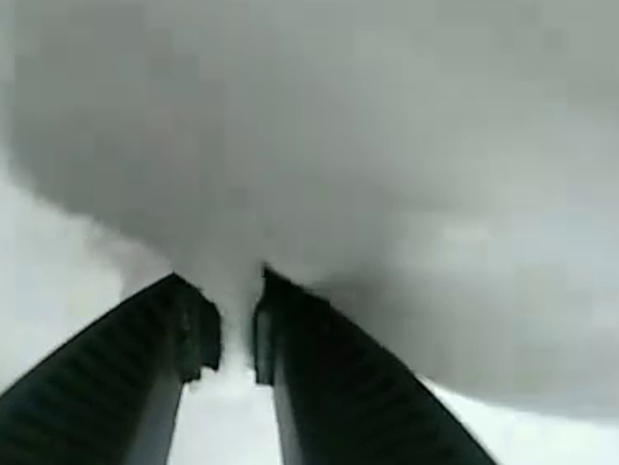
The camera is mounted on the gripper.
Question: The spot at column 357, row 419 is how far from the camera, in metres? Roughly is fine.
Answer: 0.10 metres.

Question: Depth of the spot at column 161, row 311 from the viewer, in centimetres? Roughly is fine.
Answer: 12 centimetres.

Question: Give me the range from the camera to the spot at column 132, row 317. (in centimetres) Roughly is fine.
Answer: 12 centimetres.

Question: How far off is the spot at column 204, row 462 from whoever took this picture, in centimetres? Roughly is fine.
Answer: 20 centimetres.

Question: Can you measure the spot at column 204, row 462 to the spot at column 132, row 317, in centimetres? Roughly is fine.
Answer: 9 centimetres.

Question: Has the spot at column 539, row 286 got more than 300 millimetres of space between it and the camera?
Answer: No.

